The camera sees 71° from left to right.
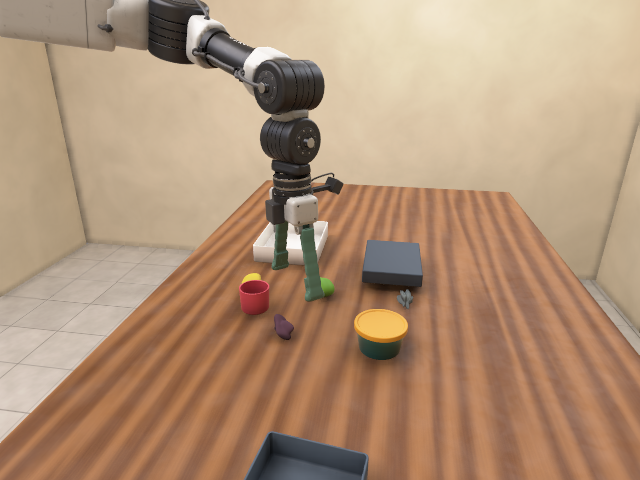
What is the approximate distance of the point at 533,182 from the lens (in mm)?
2626

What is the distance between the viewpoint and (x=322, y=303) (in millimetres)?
940

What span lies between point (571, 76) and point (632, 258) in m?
1.015

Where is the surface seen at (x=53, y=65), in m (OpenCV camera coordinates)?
(-1.658, -1.086, 2.805)

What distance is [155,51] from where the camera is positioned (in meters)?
0.789

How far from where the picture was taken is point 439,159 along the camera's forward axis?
104.67 inches

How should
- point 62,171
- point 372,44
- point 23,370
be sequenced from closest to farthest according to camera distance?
point 23,370, point 372,44, point 62,171

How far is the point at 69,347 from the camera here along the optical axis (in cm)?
212.1

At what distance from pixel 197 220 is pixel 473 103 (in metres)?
1.883

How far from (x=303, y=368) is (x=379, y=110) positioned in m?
2.125

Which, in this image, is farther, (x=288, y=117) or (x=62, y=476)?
(x=288, y=117)

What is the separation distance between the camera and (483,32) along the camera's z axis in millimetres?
2374

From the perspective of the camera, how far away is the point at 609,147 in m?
2.491

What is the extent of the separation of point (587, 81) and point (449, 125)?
2.381 ft

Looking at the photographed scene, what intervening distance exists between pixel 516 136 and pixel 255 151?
1536mm

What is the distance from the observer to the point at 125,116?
2.859 meters

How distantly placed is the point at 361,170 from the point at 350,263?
5.634ft

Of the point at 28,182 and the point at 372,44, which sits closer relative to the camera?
the point at 372,44

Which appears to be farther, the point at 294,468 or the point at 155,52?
the point at 155,52

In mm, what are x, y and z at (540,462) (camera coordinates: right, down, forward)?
(283, 286, 579)

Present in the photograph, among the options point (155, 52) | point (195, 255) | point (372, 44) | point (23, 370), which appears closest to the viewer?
point (155, 52)

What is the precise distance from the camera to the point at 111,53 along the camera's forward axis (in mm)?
2720

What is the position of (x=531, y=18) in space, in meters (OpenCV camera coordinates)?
(1.087, -1.138, 2.317)
